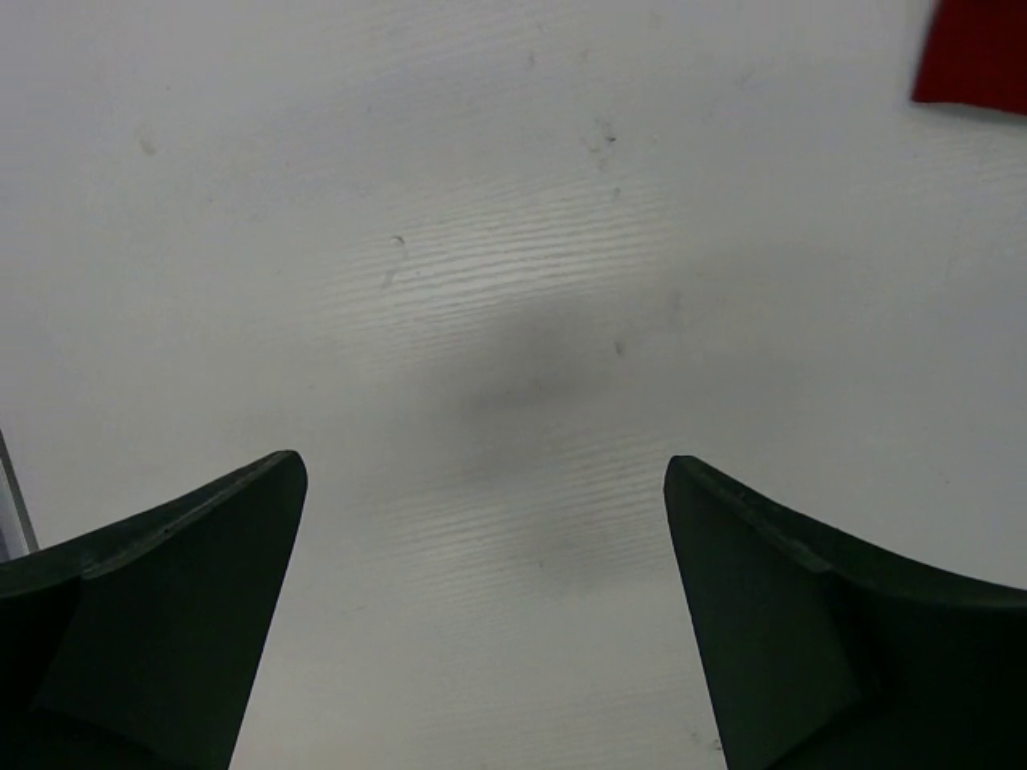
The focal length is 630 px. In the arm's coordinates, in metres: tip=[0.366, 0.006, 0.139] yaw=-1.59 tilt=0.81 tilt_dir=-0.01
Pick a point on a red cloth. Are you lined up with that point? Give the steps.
Red cloth: at (974, 55)
Where the gripper would land if lowered vertically: (496, 414)
Error right in the picture ~ 0.187 m
Error up in the picture ~ 0.144 m
Picture right, in the arm's axes = (cos(yaw), sin(yaw)) = (cos(-1.59), sin(-1.59)) = (-0.019, -1.000)
Picture up, in the arm's axes = (-sin(yaw), cos(yaw)) = (1.000, -0.019)
Move = error right * picture right + error up * picture up = 0.187 * (-0.019, -1.000) + 0.144 * (1.000, -0.019) = (0.140, -0.190) m
Goal = tip + move = (0.366, 0.006) + (0.140, -0.190) = (0.506, -0.184) m
Distance to move = sqrt(0.140**2 + (-0.190)**2) = 0.236 m
Lined up (within 0.02 m)? 0.236 >= 0.02, so no
